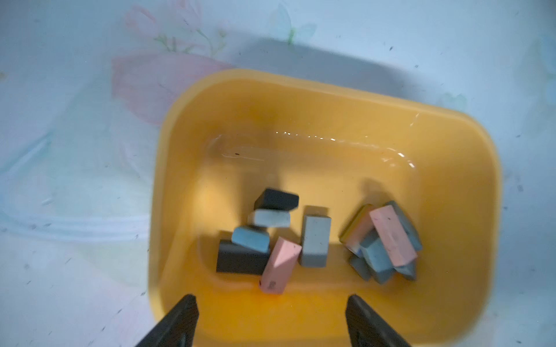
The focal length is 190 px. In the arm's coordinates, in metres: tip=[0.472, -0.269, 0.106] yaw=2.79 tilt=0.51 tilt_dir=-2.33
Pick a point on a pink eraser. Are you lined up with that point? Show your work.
Pink eraser: pixel (280, 266)
Going straight down, the gripper lands at: (256, 246)
Error right in the picture: about 0.020 m
Error up in the picture: about -0.017 m
Picture right, in the arm's axes = (cos(yaw), sin(yaw)) = (cos(2.79), sin(2.79)) = (-0.939, 0.344)
Picture up, in the arm's axes = (-sin(yaw), cos(yaw)) = (-0.344, -0.939)
Move = error right * picture right + error up * picture up = 0.020 * (-0.939, 0.344) + (-0.017) * (-0.344, -0.939) = (-0.013, 0.023) m
Target = tip + move = (0.472, -0.269) + (-0.013, 0.023) = (0.459, -0.246) m
Distance to move = sqrt((-0.013)^2 + 0.023^2) = 0.026 m
Lined up (within 0.02 m)? 0.026 >= 0.02, so no
